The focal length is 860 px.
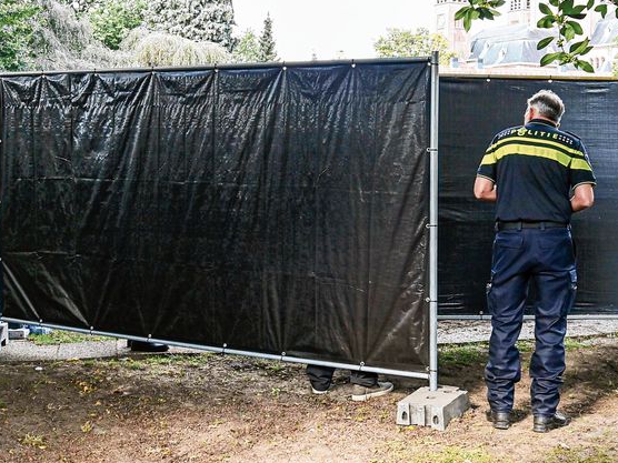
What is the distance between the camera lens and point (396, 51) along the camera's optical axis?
61.2 metres

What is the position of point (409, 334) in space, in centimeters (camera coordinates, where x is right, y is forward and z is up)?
(73, 621, -73)

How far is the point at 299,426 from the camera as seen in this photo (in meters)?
6.04

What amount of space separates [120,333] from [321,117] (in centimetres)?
271

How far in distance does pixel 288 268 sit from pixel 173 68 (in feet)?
6.59

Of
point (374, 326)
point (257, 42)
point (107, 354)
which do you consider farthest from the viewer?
point (257, 42)

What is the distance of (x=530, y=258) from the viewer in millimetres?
5615

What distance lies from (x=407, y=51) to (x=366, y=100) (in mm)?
56174

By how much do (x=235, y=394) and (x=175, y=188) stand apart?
5.77 feet

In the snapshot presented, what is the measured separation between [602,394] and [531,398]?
116 cm

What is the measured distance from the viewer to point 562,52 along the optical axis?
520 centimetres

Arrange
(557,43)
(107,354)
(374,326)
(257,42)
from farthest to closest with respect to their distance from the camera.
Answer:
(257,42)
(107,354)
(374,326)
(557,43)

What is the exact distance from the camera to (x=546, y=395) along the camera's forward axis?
5.73m

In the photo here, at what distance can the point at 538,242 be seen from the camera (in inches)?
219

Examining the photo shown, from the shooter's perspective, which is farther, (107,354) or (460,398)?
(107,354)

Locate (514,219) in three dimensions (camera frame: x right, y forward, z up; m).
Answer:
(1.37, 5.67, 0.08)

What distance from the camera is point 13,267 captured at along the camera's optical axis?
8.28m

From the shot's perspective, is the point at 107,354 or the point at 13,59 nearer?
the point at 107,354

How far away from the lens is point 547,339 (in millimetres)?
5682

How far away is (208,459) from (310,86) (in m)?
2.79

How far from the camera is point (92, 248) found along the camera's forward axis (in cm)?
775

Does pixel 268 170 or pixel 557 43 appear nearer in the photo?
pixel 557 43

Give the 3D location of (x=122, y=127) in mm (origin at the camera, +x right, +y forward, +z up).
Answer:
(-1610, 7523, 919)
